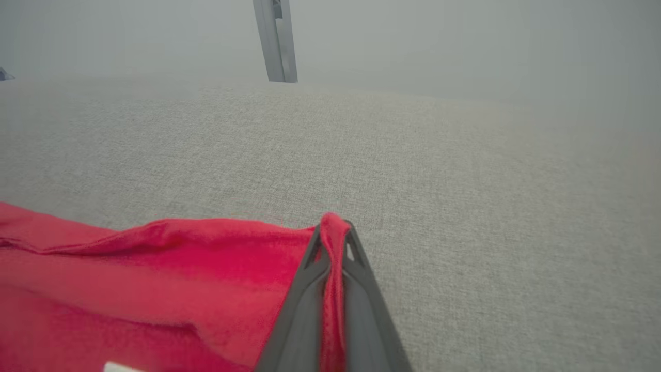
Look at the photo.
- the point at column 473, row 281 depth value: 13.0 cm.
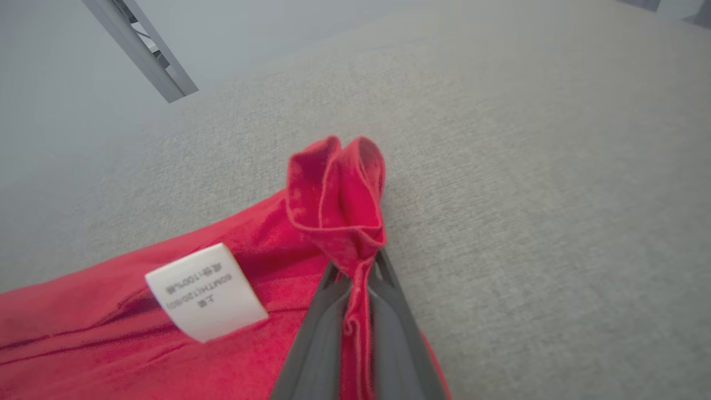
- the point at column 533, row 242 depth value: 9.9 cm.
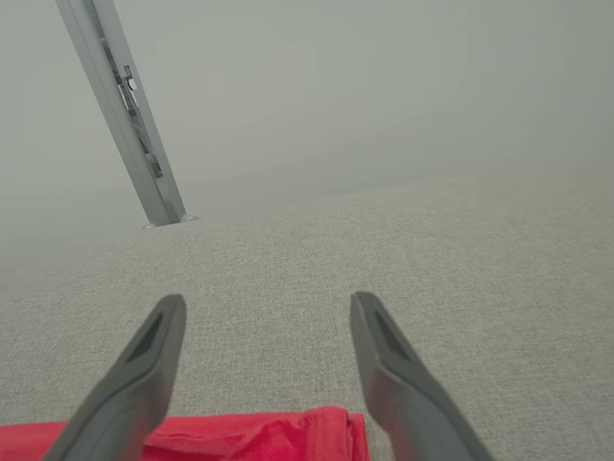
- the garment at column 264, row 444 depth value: 17.2 cm.
